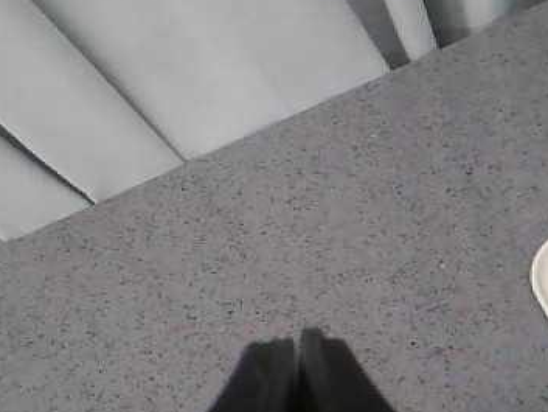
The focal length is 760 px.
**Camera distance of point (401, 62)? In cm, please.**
approximately 63.9 cm

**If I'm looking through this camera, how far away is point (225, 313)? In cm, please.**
approximately 55.6 cm

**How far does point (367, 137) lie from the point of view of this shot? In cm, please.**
approximately 59.8 cm

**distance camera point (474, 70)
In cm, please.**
approximately 59.6 cm

